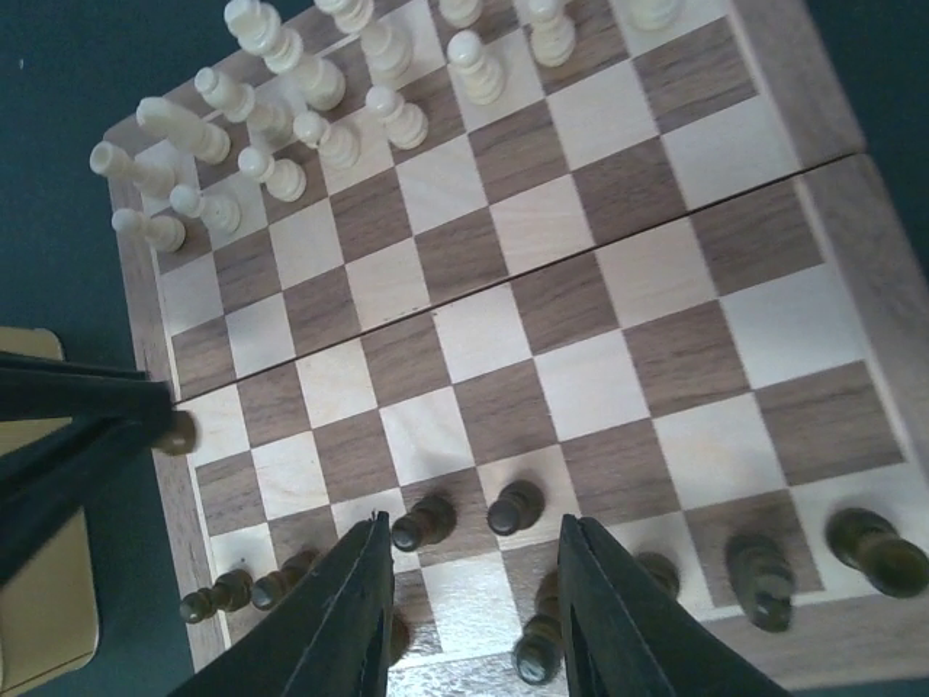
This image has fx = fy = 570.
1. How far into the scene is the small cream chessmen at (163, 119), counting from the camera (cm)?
about 21.8 cm
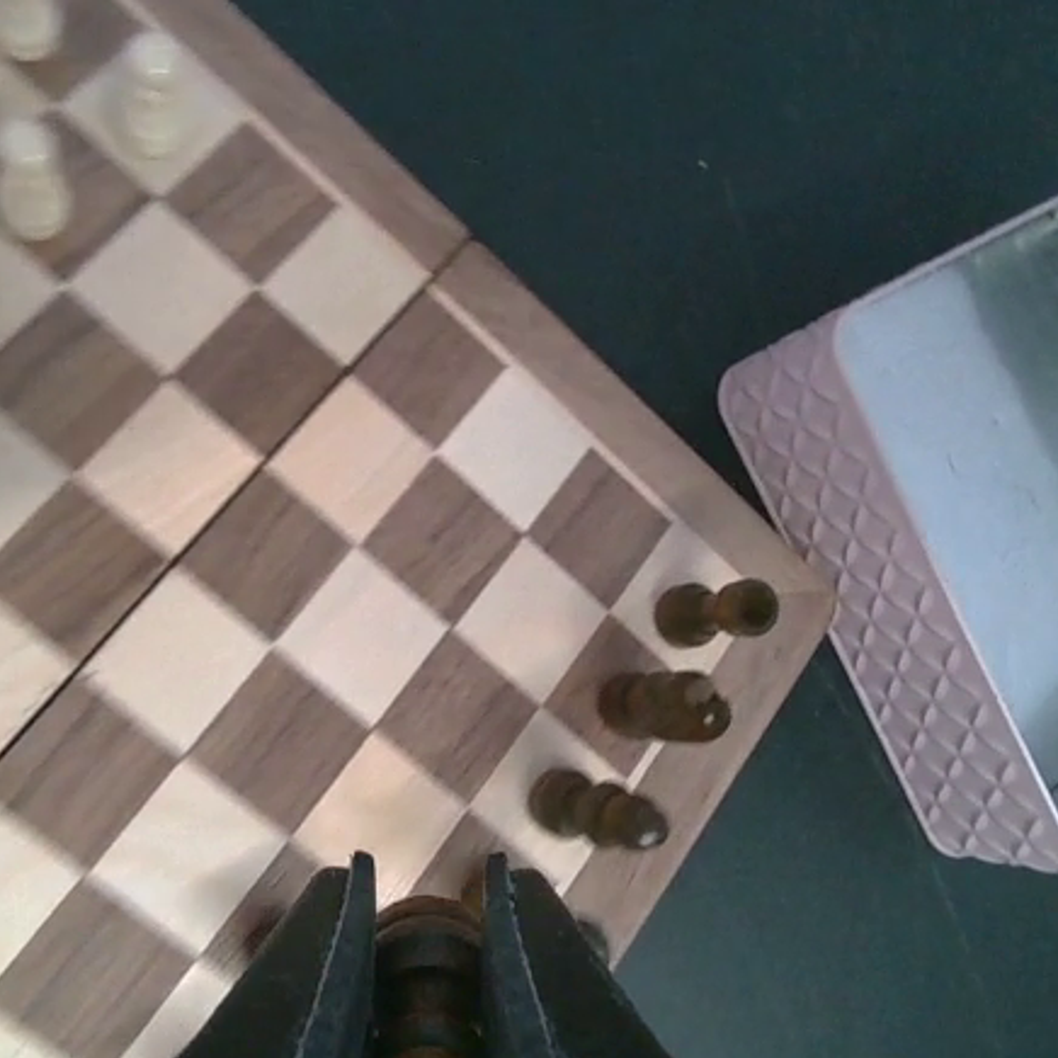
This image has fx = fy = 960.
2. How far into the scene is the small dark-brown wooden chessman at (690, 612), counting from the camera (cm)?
about 23.6 cm
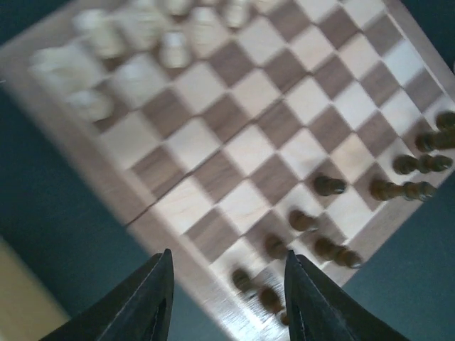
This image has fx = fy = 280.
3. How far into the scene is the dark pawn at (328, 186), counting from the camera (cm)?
about 19.9 cm
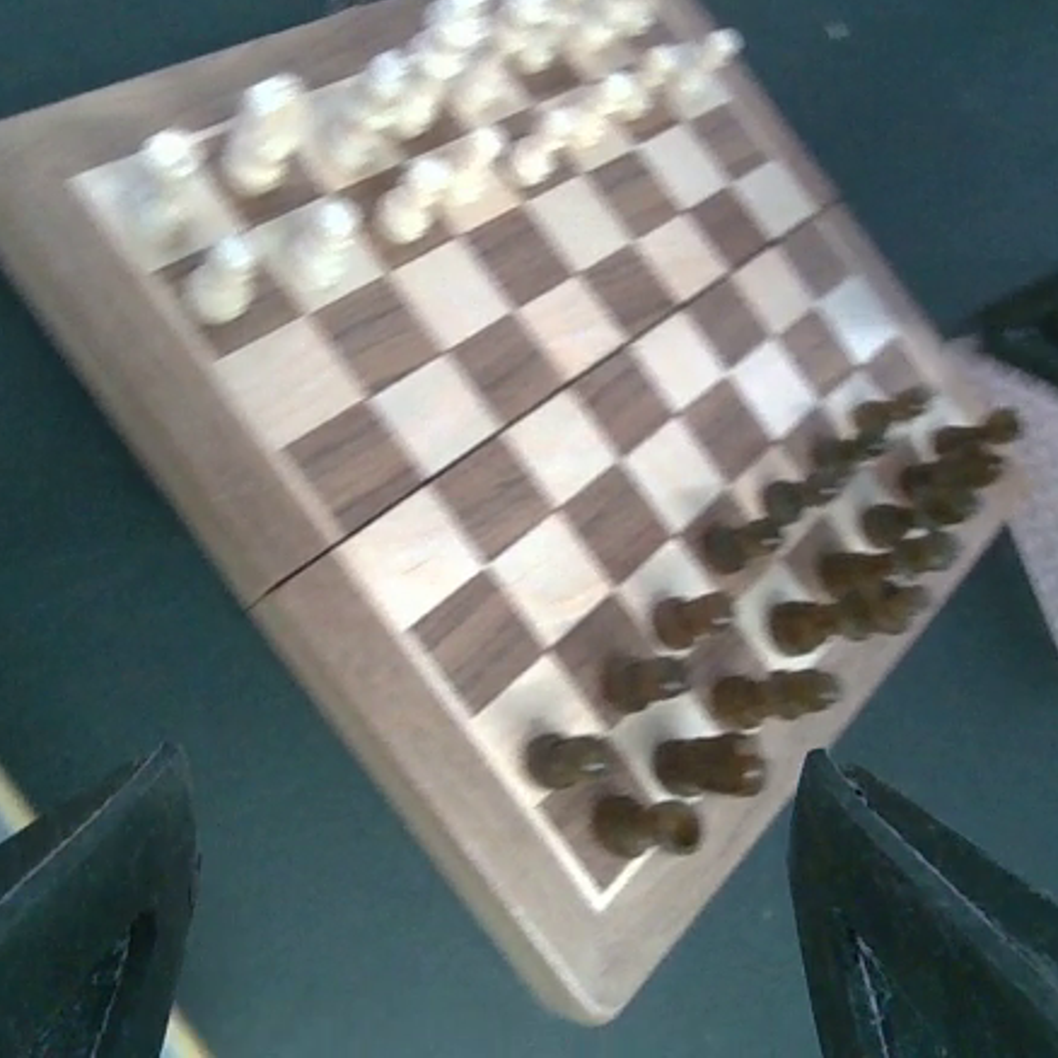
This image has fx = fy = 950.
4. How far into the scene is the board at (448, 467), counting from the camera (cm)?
about 27.3 cm
